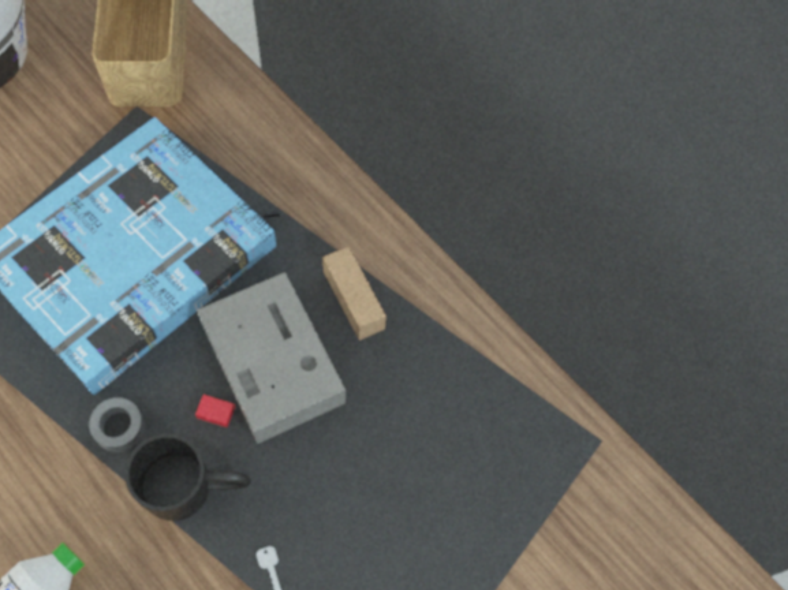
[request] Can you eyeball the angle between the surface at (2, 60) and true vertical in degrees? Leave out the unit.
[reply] 13
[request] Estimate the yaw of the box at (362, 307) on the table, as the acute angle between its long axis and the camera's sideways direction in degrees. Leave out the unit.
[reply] 63
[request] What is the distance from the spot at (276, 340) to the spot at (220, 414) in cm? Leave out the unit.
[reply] 9.4
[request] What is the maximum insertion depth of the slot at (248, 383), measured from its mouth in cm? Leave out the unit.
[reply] 0.8
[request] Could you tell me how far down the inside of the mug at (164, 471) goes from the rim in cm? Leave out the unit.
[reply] 5.5
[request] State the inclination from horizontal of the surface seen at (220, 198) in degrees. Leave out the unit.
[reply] 0
